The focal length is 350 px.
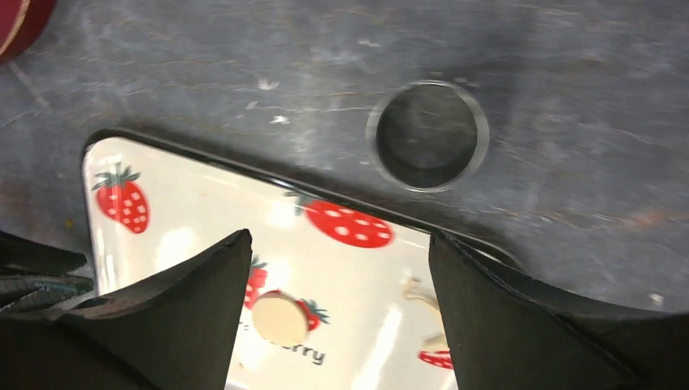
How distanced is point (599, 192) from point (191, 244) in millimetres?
302

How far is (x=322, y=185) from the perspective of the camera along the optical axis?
9.88 inches

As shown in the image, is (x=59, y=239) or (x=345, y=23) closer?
(x=345, y=23)

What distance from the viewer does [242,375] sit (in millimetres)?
350

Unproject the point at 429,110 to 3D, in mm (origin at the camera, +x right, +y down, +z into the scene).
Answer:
(53, -52, 213)

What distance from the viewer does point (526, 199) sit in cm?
21.7

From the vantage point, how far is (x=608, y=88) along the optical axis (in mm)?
185

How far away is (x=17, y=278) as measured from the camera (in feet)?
0.888

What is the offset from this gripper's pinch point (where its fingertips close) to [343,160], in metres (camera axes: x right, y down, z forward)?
(0.001, -0.042, 0.090)

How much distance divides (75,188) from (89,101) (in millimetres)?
92

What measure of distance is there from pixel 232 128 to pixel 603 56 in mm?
228

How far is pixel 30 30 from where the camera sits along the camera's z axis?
25.3 centimetres

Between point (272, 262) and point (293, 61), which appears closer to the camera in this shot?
point (293, 61)

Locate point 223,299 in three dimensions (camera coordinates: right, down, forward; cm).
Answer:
(-3.9, 3.3, 11.3)

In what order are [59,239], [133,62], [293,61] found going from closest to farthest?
[293,61]
[133,62]
[59,239]

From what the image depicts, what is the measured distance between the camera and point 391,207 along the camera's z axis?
243mm

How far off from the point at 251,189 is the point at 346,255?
0.286ft

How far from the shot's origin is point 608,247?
21.5 cm

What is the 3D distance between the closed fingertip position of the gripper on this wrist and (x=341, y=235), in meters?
0.110

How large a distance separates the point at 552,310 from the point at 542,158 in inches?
6.54

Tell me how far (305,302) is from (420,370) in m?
0.109

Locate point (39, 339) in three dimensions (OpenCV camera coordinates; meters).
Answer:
(-0.041, 0.019, 0.047)

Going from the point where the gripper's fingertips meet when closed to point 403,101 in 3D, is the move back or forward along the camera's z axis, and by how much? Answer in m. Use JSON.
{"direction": "forward", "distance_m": 0.066}

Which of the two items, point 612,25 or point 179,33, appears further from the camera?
point 179,33

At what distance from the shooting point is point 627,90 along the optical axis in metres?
0.183

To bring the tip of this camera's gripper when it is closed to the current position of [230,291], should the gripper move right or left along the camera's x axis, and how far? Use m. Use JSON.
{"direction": "left", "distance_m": 0.038}

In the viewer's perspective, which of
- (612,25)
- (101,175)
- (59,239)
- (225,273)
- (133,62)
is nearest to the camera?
(225,273)
